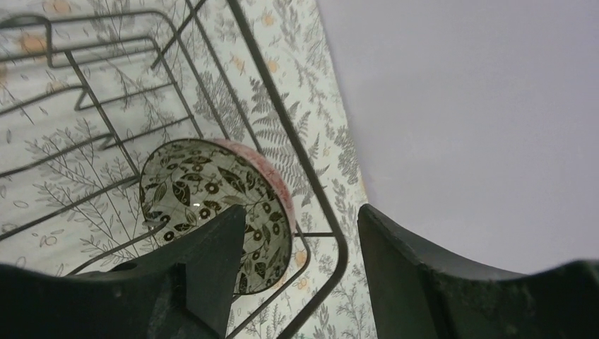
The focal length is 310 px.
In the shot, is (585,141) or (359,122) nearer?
(585,141)

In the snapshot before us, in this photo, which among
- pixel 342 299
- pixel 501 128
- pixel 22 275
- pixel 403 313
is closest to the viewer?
pixel 22 275

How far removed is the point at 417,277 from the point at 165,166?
19.1cm

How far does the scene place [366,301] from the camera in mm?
409

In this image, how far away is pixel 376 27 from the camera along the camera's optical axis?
37.0 cm

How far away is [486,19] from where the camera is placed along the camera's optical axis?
0.287 m

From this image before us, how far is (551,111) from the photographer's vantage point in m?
0.269

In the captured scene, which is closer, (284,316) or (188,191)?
(188,191)

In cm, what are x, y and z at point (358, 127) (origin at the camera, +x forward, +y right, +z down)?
(42.6, 7.8, -6.3)

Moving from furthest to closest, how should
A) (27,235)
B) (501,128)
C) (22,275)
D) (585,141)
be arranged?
1. (501,128)
2. (585,141)
3. (27,235)
4. (22,275)

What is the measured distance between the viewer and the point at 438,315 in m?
0.061

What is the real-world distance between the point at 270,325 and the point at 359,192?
20.6 centimetres

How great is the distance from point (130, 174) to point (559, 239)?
0.391 metres

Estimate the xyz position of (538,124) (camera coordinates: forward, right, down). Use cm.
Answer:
(27.7, 21.7, -4.4)

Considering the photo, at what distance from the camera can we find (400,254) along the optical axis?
8.5 cm

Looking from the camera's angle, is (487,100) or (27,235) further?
(487,100)

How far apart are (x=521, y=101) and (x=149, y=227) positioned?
1.119 ft

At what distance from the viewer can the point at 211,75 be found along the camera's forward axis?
305mm

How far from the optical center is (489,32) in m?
0.287

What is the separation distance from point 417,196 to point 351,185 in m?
0.086

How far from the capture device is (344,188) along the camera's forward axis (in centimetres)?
40.9

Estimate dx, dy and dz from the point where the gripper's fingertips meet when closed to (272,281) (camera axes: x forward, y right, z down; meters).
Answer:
(0.055, -0.019, 0.054)

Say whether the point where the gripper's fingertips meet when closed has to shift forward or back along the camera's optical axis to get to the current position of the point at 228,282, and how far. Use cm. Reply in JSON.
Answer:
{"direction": "back", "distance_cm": 3.2}

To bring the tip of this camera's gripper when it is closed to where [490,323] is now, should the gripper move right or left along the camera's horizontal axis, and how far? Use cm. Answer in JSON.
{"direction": "right", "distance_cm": 3.2}

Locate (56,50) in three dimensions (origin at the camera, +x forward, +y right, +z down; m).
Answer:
(0.225, -0.184, -0.091)

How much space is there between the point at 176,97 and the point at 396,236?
0.817 feet

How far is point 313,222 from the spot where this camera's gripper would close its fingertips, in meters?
0.222
